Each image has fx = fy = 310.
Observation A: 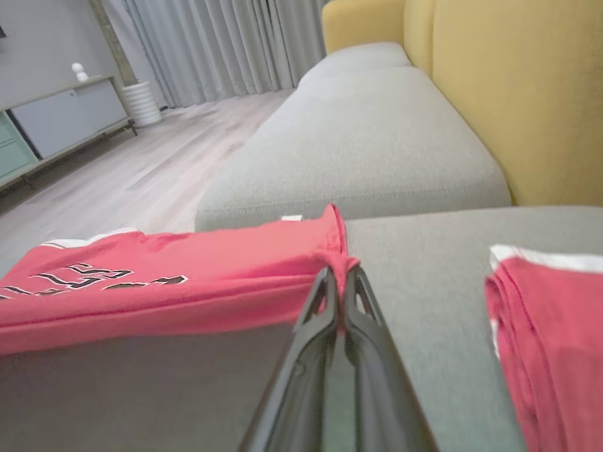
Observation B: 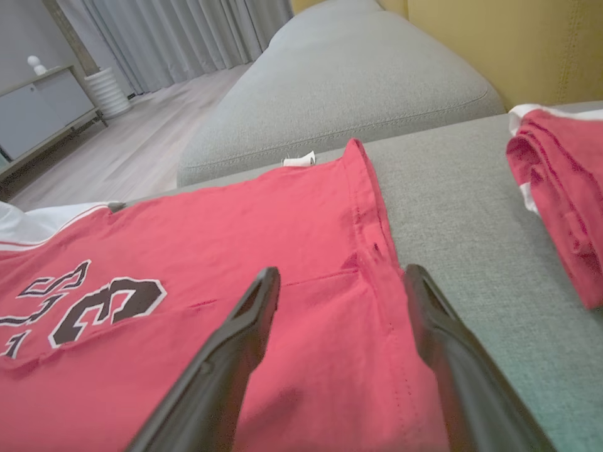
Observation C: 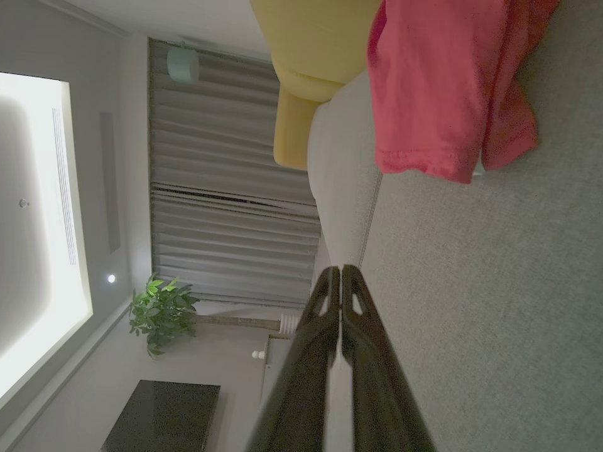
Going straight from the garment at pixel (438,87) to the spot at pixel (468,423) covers 0.6 feet.
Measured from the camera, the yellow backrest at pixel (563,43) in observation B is 1.1 feet away.
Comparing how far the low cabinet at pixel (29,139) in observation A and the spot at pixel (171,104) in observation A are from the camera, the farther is the spot at pixel (171,104) in observation A.
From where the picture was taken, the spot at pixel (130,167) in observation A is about 6.9 feet away.
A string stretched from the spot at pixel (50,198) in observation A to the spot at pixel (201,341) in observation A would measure 7.3 feet.
